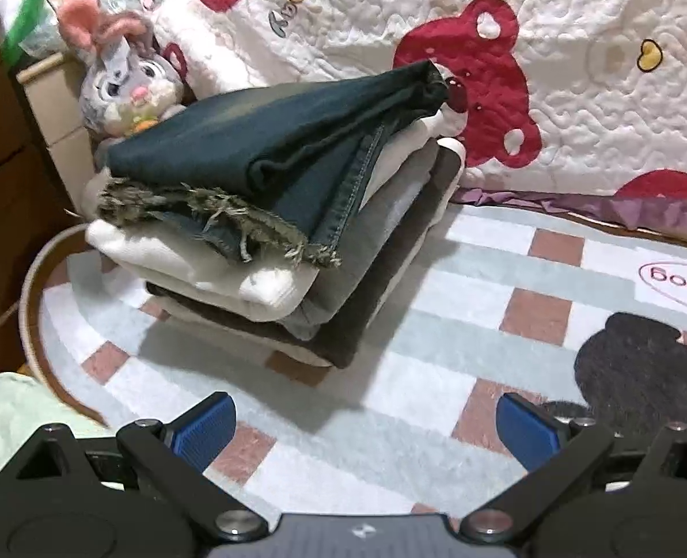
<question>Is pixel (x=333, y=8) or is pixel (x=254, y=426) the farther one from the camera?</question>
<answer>Pixel (x=333, y=8)</answer>
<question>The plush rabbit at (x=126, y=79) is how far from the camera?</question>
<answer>~68 centimeters</answer>
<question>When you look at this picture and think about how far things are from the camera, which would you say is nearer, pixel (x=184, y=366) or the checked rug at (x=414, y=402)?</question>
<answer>The checked rug at (x=414, y=402)</answer>
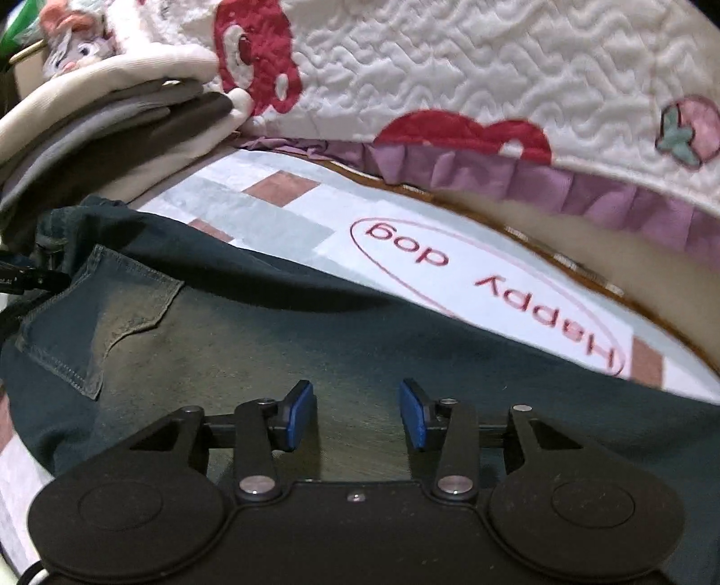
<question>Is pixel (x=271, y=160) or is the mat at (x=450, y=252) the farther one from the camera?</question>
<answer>Pixel (x=271, y=160)</answer>
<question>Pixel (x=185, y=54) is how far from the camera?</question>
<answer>~28 centimeters</answer>
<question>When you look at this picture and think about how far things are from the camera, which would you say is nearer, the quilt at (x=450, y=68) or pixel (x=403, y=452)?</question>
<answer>Pixel (x=403, y=452)</answer>
